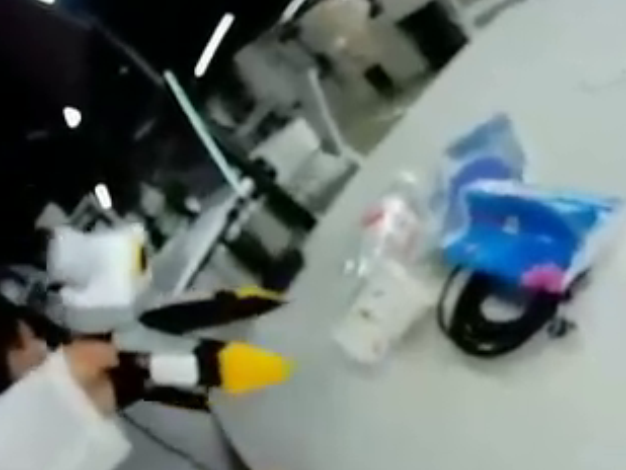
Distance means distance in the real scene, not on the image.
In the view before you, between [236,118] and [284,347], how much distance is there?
14.988ft

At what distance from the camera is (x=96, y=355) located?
28.2cm

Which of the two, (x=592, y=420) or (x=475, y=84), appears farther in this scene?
(x=475, y=84)

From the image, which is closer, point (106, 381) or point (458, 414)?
point (458, 414)

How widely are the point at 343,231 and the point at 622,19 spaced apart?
563mm

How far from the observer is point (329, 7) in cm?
404.3

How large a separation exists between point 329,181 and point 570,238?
165.5 cm

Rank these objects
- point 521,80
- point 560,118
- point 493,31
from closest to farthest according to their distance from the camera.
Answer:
point 560,118 < point 521,80 < point 493,31

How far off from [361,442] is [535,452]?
160mm

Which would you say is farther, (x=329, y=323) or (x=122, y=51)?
(x=122, y=51)

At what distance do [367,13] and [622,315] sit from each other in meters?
4.365

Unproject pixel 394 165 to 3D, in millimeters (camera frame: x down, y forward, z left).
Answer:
(-116, 695, -130)

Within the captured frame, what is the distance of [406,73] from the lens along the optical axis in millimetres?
4020

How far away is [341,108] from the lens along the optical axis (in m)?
4.489

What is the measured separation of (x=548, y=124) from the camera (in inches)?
17.06

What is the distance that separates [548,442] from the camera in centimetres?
20.1

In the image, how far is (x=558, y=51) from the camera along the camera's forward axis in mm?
555

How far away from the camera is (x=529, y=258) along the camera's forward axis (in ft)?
0.904

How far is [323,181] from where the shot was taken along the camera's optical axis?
6.278 feet

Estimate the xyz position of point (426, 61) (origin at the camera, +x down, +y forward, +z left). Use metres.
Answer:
(-1.536, 3.465, -0.895)

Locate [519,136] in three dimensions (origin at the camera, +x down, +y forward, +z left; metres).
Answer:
(-0.123, 0.459, -0.237)

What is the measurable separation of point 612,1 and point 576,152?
19.16 inches

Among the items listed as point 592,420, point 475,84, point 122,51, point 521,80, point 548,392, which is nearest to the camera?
point 592,420
